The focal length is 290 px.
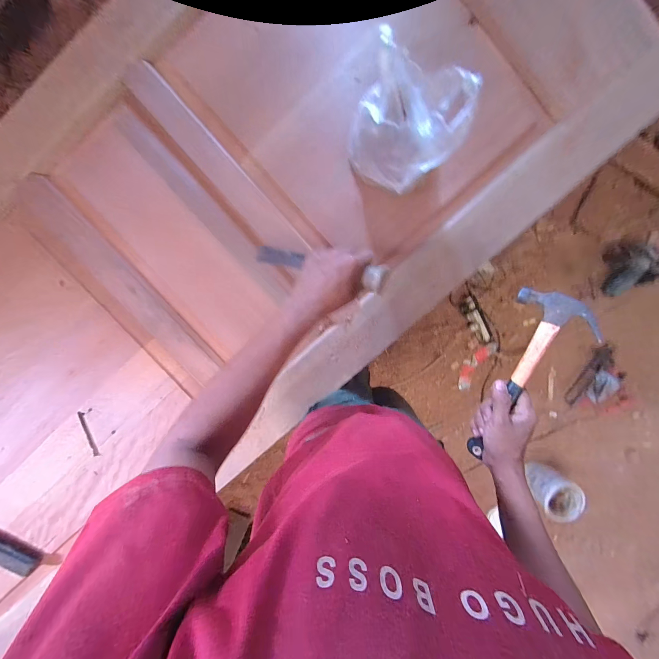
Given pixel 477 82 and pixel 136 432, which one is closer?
pixel 477 82

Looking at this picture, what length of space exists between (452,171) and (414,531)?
1.950 feet

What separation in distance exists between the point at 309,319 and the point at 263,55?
0.567 m

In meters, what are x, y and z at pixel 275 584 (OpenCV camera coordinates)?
(-0.032, 0.152, 0.170)

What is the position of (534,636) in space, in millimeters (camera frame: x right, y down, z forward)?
(119, 178, 165)

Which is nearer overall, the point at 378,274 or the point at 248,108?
the point at 378,274

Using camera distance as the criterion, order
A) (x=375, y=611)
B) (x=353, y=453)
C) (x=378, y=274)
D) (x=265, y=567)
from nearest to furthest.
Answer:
(x=375, y=611) < (x=265, y=567) < (x=353, y=453) < (x=378, y=274)

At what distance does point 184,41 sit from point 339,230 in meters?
0.483

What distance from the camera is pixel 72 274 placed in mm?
597

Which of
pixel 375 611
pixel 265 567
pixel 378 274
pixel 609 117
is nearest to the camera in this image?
pixel 375 611

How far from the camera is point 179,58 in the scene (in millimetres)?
563

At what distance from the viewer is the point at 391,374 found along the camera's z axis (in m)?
1.437

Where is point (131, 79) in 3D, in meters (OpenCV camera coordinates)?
(-0.386, -0.488, 0.557)

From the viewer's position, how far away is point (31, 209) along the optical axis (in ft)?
1.965

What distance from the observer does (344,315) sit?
58.6 cm

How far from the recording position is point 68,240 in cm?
59.5

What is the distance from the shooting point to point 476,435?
449 mm

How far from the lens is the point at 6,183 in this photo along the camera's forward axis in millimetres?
590

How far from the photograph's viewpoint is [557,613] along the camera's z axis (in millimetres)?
186

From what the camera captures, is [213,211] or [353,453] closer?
[353,453]

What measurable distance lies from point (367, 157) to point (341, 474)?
0.522 meters

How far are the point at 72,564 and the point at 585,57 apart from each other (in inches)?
40.33

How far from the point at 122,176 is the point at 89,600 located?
0.691 metres
